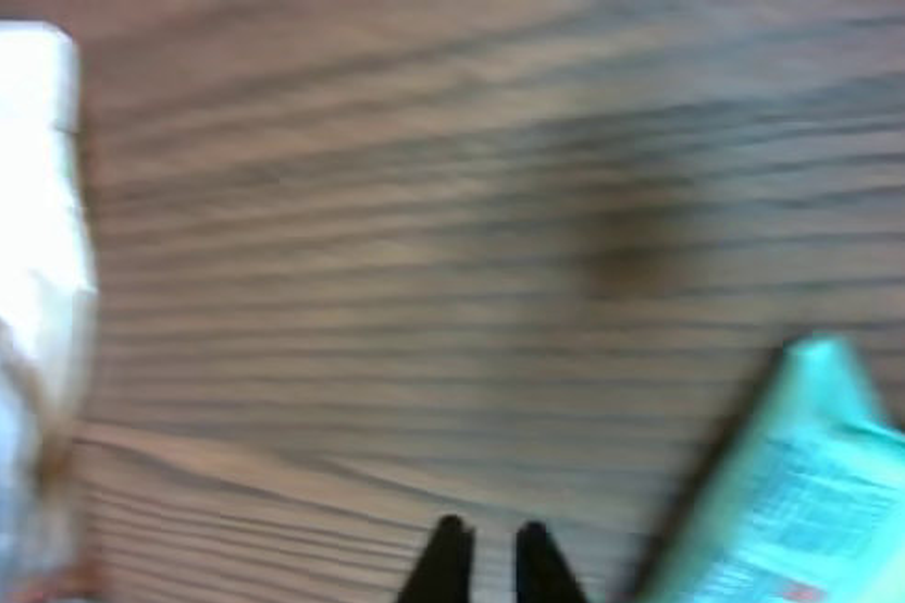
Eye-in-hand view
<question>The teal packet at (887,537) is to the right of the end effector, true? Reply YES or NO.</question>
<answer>YES</answer>
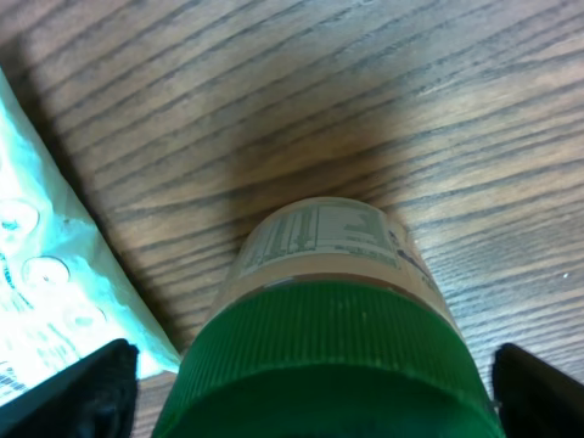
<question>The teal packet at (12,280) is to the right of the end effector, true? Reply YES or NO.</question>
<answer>NO</answer>
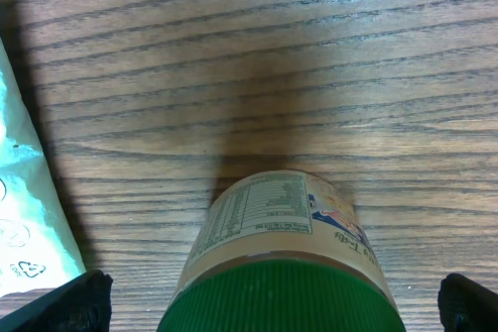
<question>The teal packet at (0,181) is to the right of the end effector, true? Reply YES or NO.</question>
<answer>NO</answer>
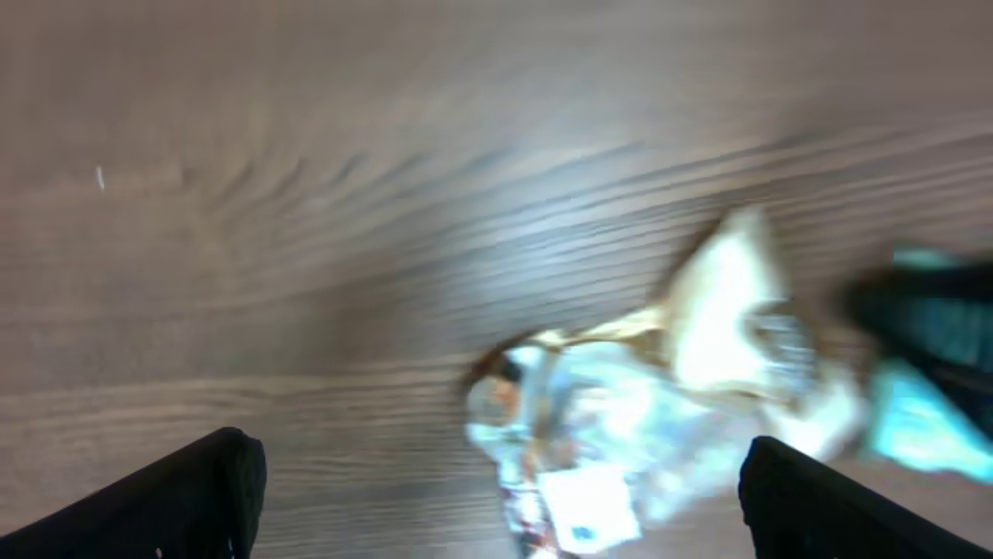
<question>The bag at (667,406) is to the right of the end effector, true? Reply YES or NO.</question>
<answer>YES</answer>
